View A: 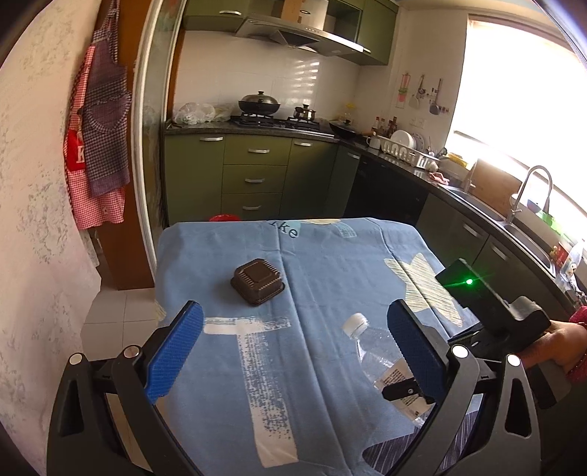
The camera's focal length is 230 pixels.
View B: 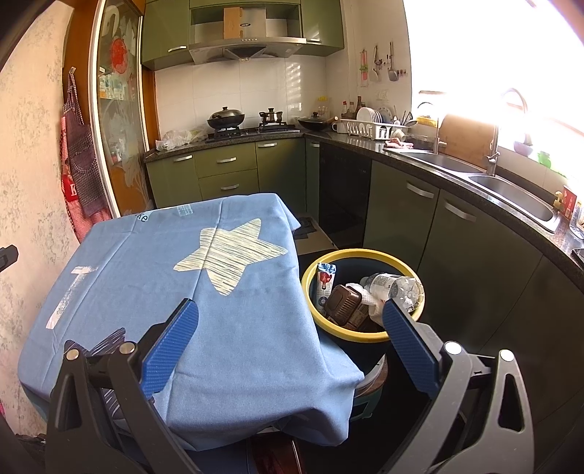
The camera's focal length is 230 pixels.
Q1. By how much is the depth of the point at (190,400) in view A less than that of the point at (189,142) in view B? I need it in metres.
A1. 1.519

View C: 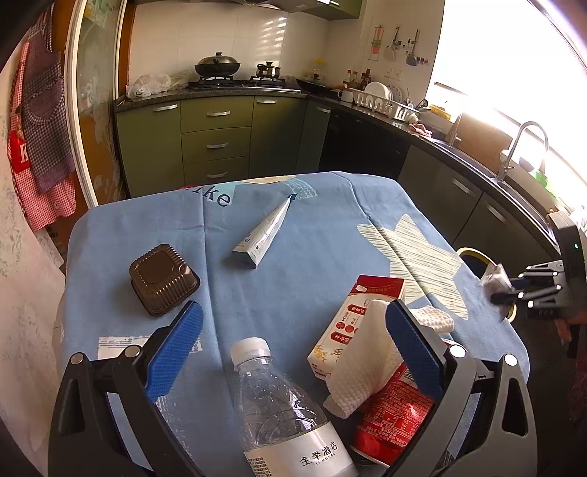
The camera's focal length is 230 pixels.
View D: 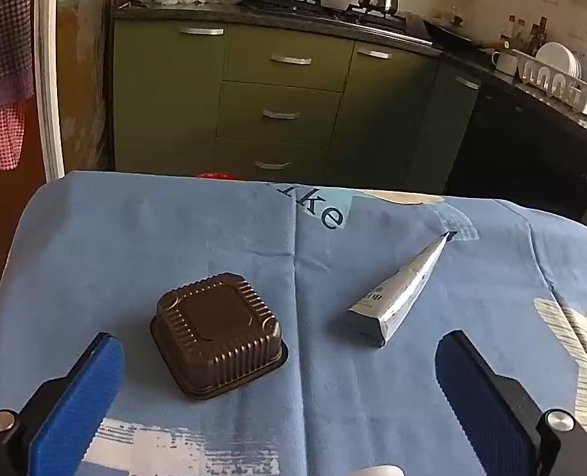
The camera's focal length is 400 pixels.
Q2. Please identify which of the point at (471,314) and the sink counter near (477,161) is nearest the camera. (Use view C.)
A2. point at (471,314)

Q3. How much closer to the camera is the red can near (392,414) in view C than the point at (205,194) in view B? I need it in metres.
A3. 1.553

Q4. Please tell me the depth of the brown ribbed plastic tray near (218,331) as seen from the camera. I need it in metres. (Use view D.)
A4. 0.207

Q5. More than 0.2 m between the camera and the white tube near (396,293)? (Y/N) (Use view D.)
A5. Y

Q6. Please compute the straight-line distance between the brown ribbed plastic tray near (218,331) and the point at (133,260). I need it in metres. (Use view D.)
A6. 0.101

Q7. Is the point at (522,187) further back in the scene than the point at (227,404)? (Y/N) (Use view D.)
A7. Y

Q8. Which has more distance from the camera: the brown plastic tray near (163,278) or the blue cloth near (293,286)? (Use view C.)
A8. blue cloth

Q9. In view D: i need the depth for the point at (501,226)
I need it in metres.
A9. 0.386

